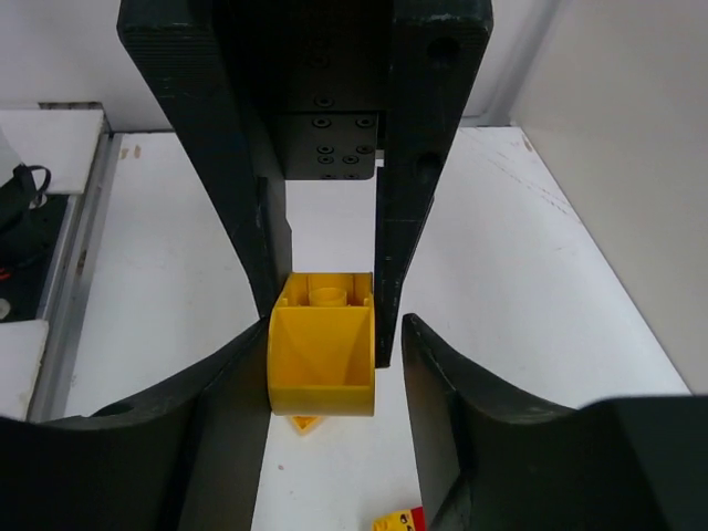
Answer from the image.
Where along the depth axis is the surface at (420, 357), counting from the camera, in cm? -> 10.6cm
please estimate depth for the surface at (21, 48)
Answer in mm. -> 621mm
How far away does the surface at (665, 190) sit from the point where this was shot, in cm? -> 52.9cm
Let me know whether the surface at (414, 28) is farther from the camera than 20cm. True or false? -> false
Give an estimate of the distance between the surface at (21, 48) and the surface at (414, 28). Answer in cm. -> 77.0cm
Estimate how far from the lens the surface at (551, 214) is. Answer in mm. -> 677mm
